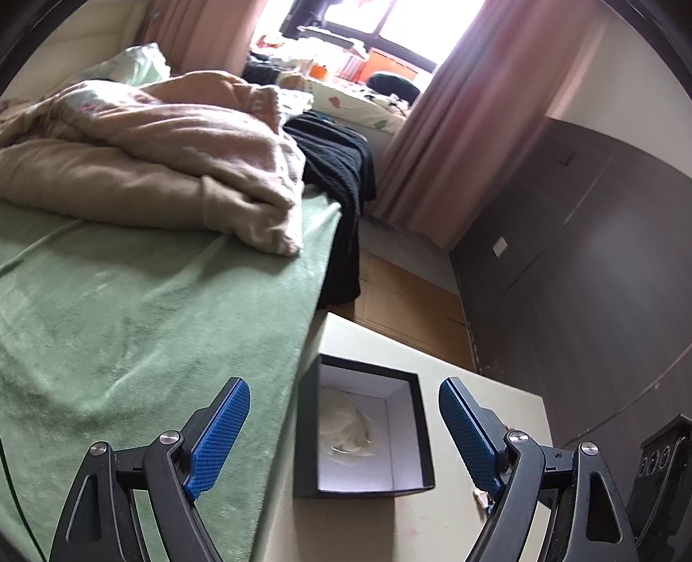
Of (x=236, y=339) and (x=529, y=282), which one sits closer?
(x=236, y=339)

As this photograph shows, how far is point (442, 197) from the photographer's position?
1509mm

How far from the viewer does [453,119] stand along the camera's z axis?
3.969ft

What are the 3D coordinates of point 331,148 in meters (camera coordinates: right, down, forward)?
(-0.047, -0.461, 0.886)

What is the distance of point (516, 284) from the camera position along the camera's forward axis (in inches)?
41.38

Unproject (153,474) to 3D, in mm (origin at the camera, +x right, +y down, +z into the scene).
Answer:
(-52, 50, 47)

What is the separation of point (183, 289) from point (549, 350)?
1.017 meters

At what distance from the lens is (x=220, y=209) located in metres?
0.319

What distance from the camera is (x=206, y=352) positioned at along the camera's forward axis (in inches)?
9.29

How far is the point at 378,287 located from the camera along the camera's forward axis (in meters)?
1.201

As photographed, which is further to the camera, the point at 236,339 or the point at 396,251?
the point at 396,251

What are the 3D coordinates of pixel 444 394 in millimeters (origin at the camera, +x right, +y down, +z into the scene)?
(42, 47, 105)

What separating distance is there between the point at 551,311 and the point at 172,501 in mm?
1098

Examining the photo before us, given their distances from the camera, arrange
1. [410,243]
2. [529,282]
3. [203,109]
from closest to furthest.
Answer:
1. [203,109]
2. [529,282]
3. [410,243]

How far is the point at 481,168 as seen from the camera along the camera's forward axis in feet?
4.376

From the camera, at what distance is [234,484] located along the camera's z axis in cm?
16.4

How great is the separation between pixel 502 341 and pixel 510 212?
2.304 ft

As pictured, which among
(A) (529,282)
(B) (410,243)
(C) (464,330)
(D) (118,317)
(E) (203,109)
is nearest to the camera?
(D) (118,317)

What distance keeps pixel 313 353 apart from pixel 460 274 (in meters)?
1.438

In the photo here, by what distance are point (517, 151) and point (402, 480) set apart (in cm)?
165.9

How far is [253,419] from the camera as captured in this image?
21.4 cm

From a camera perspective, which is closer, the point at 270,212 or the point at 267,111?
the point at 270,212

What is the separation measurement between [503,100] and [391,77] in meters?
0.685
